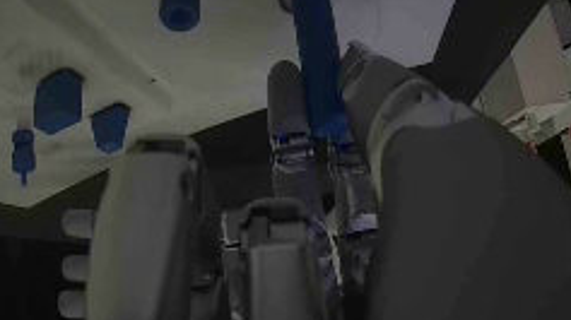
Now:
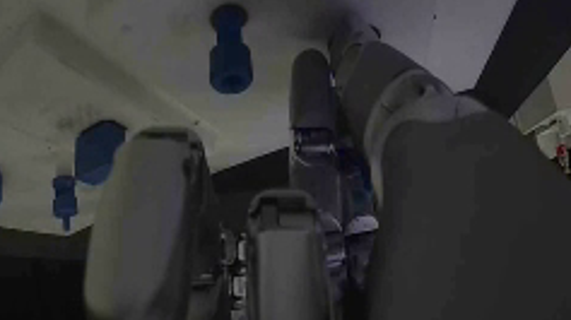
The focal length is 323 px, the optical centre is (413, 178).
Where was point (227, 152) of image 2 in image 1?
[188, 117]
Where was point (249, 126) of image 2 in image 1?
[204, 85]
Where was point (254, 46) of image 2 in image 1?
out of view
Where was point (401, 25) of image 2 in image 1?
out of view
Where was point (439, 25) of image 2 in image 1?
out of view
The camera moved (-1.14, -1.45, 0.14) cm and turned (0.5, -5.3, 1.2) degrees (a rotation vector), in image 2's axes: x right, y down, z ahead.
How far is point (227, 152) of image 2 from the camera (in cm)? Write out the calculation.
In image 1: (188, 117)
Lens distortion: too large to triangulate
Depth ≈ 18.6 cm
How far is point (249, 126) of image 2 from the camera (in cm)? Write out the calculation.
In image 1: (204, 85)
Lens distortion: too large to triangulate
Depth ≈ 16.4 cm
